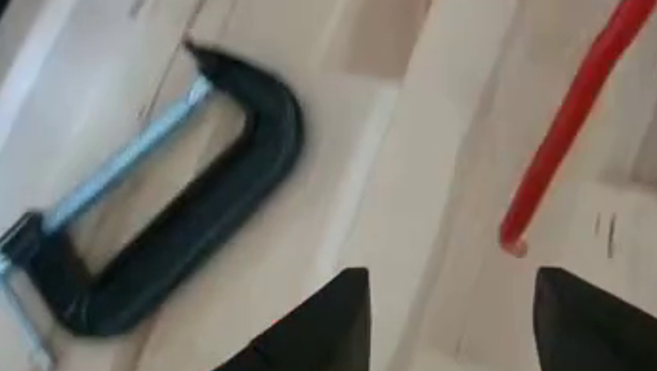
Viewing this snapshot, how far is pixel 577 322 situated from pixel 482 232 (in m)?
0.166

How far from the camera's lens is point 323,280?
0.262 metres

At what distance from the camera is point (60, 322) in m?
0.290

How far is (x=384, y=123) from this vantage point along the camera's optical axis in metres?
0.277

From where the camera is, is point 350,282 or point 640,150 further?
point 640,150

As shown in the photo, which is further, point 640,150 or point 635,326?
point 640,150

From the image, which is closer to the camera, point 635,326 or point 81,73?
point 635,326

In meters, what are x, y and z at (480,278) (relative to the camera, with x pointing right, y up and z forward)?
(0.060, -0.036, 0.238)

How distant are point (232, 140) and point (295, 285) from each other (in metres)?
0.080

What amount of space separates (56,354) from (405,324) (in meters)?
0.169

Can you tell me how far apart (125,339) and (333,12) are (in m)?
0.183

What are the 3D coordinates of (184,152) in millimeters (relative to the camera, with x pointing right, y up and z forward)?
(-70, 16, 310)

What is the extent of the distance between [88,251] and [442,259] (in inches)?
6.83

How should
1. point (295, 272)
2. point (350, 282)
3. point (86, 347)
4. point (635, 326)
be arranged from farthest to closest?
point (86, 347)
point (295, 272)
point (350, 282)
point (635, 326)

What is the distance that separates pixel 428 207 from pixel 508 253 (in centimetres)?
3.8

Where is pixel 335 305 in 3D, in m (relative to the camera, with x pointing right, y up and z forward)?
(0.001, -0.017, 0.088)

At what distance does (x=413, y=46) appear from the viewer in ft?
0.934

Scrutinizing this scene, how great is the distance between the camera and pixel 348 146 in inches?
11.01

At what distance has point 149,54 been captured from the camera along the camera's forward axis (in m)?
0.344

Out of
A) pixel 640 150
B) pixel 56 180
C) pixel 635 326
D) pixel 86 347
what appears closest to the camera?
pixel 635 326

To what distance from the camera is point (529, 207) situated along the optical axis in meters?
0.240

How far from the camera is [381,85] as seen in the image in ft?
0.933

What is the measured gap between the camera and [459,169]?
0.256m
